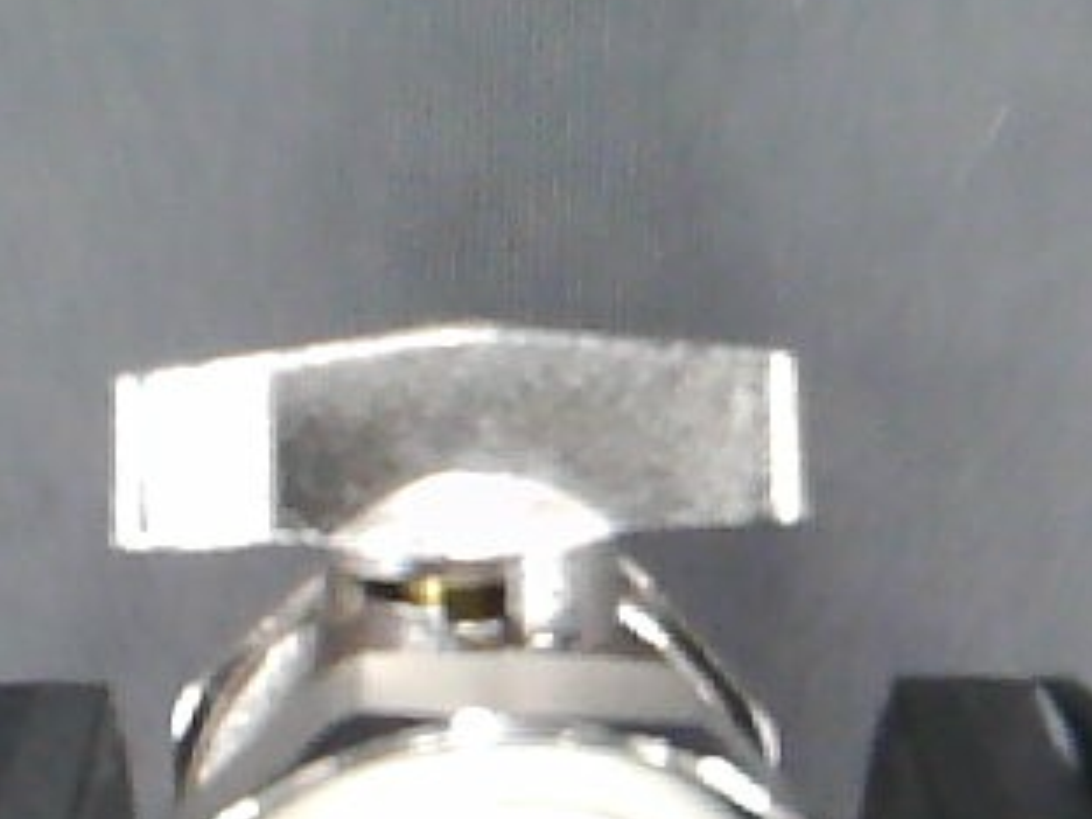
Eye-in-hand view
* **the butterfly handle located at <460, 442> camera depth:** 0.11 m
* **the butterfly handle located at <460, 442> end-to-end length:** 0.05 m
